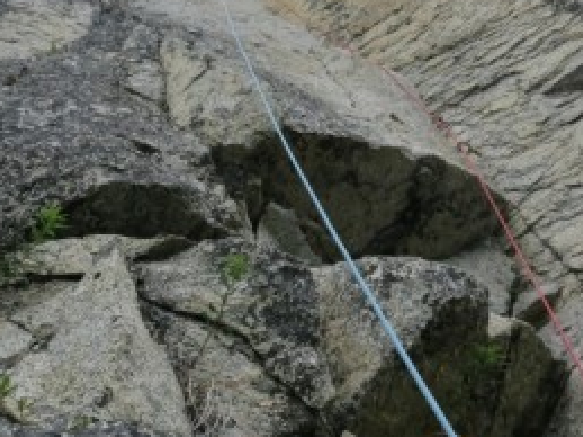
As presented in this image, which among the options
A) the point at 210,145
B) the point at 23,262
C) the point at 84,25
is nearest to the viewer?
the point at 23,262

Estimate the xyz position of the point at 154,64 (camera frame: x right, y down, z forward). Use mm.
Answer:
(-1176, -1324, 10579)

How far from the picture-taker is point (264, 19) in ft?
44.6

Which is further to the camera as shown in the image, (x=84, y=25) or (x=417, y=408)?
(x=84, y=25)

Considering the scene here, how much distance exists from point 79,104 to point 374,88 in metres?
4.08

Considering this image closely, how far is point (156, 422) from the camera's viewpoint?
578 centimetres

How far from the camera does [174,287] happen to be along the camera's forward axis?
705cm

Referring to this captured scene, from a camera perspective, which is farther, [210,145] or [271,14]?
[271,14]

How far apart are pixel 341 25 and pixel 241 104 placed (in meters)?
4.93

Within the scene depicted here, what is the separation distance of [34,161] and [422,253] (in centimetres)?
352

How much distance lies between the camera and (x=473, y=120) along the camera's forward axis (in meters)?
11.8

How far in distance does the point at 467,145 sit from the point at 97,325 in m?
5.97

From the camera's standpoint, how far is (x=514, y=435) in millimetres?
8019

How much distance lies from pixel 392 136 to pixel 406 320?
329 cm

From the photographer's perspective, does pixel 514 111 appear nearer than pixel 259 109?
No

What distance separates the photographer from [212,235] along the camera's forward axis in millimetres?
7998

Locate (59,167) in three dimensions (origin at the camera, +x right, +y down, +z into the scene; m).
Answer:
(-1.49, -0.33, 7.99)

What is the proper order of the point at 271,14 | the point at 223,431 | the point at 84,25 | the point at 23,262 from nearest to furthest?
the point at 223,431
the point at 23,262
the point at 84,25
the point at 271,14

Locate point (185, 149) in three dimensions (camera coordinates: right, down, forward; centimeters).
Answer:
(-75, -49, 879)

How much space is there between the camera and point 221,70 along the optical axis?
33.4 ft

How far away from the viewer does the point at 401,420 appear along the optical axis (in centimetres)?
710

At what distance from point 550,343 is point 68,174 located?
12.3 ft

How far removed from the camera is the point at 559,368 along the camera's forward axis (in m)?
8.39
